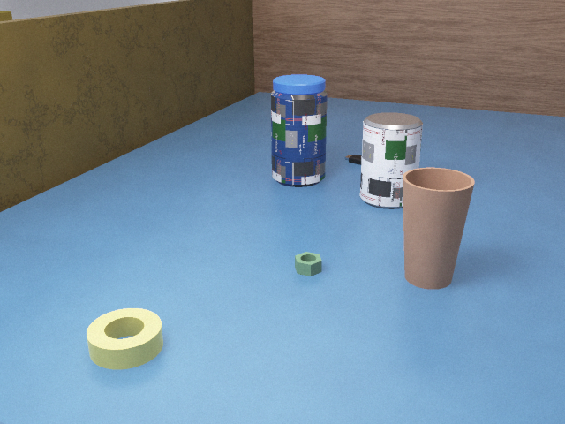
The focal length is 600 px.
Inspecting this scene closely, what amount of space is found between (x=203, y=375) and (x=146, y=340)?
0.054m

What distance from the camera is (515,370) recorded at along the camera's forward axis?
1.545ft

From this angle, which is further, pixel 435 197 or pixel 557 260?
pixel 557 260

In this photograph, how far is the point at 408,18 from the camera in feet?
4.128

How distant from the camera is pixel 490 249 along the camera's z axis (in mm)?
665

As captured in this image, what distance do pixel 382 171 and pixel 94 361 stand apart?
0.422m

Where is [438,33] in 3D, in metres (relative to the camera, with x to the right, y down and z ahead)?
(0.323, -0.370, 1.246)

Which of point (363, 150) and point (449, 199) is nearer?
point (449, 199)

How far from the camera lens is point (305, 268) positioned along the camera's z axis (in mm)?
609

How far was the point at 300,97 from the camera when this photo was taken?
2.608 ft

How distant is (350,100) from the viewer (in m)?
1.360

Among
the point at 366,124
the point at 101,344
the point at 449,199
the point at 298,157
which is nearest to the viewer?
the point at 101,344

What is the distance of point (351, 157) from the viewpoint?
3.089 ft

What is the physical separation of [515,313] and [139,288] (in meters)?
0.355

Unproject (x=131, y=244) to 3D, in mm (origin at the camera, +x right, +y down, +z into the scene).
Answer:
(-171, 36, 681)

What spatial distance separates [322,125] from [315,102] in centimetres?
3.7

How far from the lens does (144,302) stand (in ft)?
1.857
